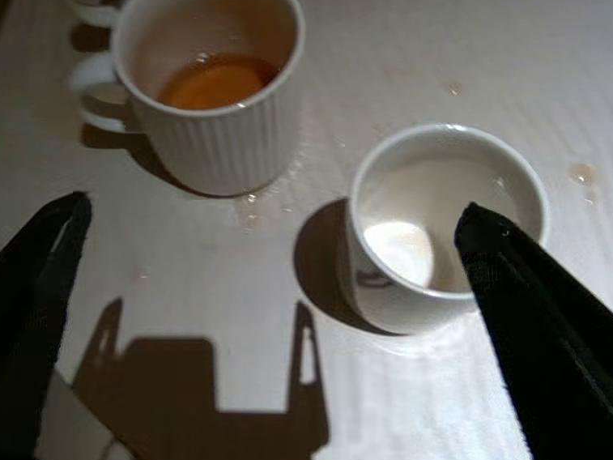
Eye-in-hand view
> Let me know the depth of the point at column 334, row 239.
32.1 centimeters
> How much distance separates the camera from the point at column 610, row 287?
31.4 centimeters
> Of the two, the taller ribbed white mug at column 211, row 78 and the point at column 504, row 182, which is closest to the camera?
the point at column 504, row 182
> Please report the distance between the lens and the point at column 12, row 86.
35.3 centimeters
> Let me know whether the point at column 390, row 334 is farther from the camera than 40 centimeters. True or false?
false
